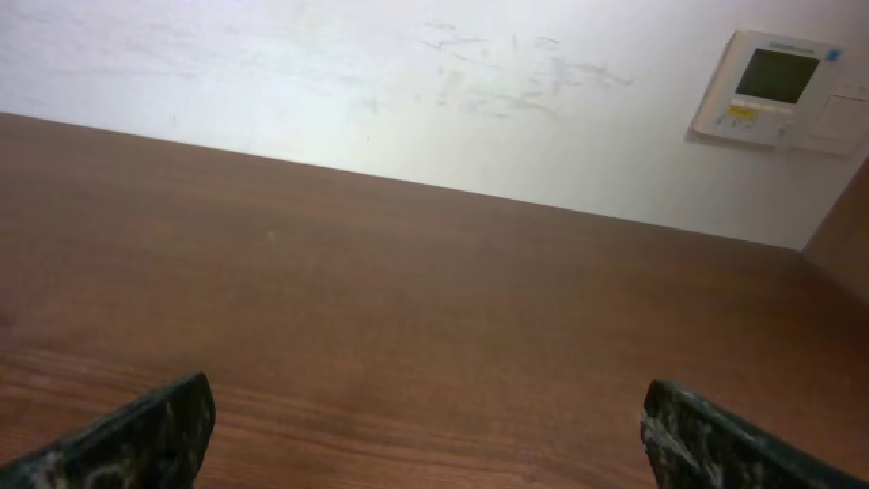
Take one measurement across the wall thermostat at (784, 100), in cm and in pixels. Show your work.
Real span ≈ 12.5 cm
Edges: (777, 144), (794, 40)
Span in the image = √((794 - 777)² + (144 - 40)²) = 105 px
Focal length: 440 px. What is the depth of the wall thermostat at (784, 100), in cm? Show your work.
Distance from the camera = focal length × real span / span in the image = 440 × 12.5 / 105 = 52.4 cm
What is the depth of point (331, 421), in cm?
27.9
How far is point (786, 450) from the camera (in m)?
0.064
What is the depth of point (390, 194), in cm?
58.2
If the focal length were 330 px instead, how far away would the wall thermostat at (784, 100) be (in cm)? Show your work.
Distance from the camera = focal length × real span / span in the image = 330 × 12.5 / 105 = 39.3 cm
